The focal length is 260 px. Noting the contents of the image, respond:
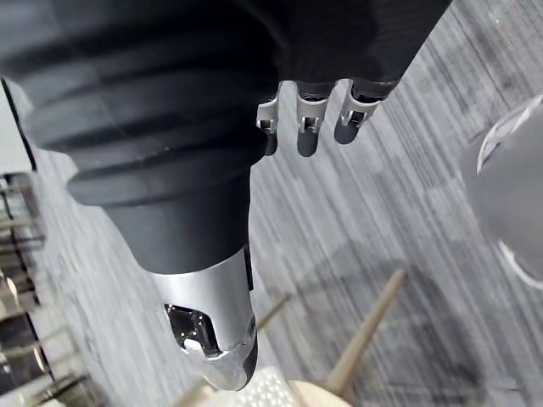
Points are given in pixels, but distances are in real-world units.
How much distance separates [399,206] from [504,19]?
1.279ft

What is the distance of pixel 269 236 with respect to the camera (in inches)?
34.60

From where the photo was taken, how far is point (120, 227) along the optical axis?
0.060 metres

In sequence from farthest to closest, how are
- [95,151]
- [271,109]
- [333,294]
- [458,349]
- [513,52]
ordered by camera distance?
1. [333,294]
2. [458,349]
3. [513,52]
4. [271,109]
5. [95,151]

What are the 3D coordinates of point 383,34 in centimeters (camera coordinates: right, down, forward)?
(3.4, -5.1, 7.3)

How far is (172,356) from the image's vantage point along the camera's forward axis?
1.476m

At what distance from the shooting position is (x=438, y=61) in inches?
20.39

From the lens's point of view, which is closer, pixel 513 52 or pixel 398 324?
pixel 513 52

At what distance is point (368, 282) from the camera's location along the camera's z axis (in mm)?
694

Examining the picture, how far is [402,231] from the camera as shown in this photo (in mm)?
620

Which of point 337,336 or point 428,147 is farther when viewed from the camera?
point 337,336

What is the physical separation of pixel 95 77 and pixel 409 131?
652 millimetres

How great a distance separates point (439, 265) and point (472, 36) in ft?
1.535

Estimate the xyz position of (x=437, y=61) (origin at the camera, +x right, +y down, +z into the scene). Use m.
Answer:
(0.352, -0.306, 0.519)

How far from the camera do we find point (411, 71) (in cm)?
54.8

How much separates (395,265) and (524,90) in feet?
1.394

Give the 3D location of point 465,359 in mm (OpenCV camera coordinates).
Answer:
(466, 341, 586)

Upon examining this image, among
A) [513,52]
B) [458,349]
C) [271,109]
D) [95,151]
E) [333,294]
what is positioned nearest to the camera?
[95,151]

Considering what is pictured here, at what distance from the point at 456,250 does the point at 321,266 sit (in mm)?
339

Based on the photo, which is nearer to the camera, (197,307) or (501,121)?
(197,307)

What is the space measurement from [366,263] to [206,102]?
717mm

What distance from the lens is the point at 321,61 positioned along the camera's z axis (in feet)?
0.259

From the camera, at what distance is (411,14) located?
0.227 ft
